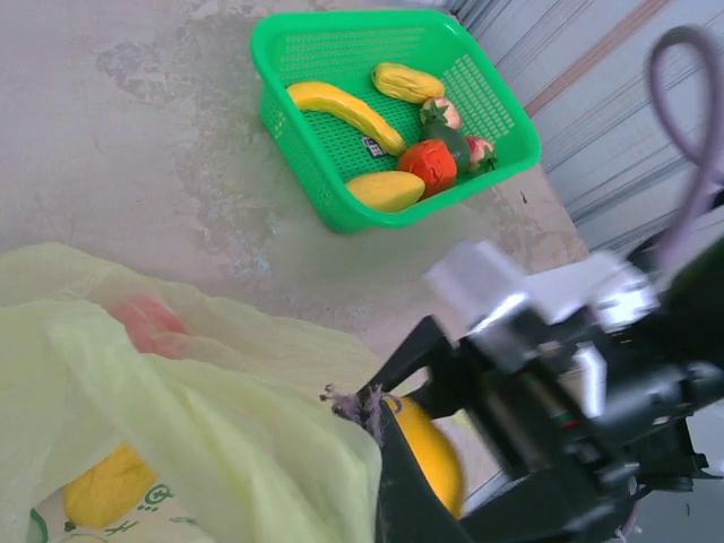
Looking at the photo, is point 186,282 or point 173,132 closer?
point 186,282

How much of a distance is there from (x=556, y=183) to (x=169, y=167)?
2.279 feet

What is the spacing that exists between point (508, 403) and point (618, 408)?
0.156 feet

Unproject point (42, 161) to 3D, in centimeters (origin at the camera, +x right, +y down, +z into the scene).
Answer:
(-28.0, -9.6, 38.8)

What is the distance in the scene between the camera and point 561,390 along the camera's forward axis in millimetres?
181

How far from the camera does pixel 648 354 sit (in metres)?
0.19

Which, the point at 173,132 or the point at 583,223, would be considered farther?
the point at 583,223

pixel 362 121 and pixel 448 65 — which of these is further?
pixel 448 65

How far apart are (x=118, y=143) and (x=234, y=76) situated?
17.3 cm

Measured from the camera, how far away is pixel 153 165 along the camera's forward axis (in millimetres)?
436

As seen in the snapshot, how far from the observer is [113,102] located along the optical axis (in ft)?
1.45

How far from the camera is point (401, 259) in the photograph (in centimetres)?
54.2

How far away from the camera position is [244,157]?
0.49 m

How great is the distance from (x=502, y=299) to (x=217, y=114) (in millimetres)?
443

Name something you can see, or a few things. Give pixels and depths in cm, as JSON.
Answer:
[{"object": "reddish fruit", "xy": [148, 322], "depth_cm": 34.2}, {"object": "yellow fruit", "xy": [108, 488], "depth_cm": 27.7}]

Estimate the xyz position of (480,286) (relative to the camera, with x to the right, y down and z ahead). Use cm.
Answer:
(4.4, 0.6, 15.8)

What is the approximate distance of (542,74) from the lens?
806mm

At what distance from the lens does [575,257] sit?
72.6 cm
